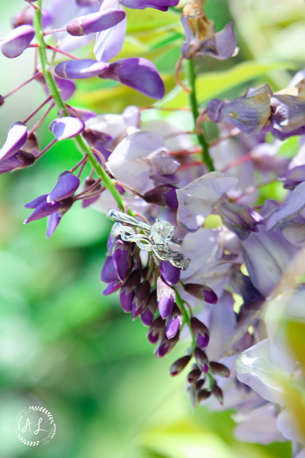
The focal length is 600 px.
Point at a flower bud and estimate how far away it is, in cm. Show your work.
Location: (95, 22)
Edge pixels: (66, 30), (125, 14)
Apparent size = √((125 − 66)² + (30 − 14)²) = 61 px
Actual size ≈ 1.5 cm
Depth = focal length × actual size / apparent size = 600 × 1.5 / 61 = 14.8 cm
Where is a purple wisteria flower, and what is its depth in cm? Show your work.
Location: (54, 202)
Edge pixels: (25, 223), (75, 175)
Apparent size = √((75 − 25)² + (223 − 175)²) = 69 px
Actual size ≈ 1.7 cm
Depth = focal length × actual size / apparent size = 600 × 1.7 / 69 = 14.8 cm
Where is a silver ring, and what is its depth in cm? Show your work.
Location: (151, 239)
Edge pixels: (107, 213), (190, 261)
Apparent size = √((190 − 107)² + (261 − 213)²) = 96 px
Actual size ≈ 2.4 cm
Depth = focal length × actual size / apparent size = 600 × 2.4 / 96 = 15.0 cm
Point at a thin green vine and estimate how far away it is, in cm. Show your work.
Location: (196, 116)
Edge pixels: (187, 59), (209, 171)
Apparent size = √((209 − 187)² + (171 − 59)²) = 114 px
Actual size ≈ 3.7 cm
Depth = focal length × actual size / apparent size = 600 × 3.7 / 114 = 19.5 cm
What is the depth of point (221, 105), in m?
0.167
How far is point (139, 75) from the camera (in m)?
0.166
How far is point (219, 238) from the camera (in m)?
0.170
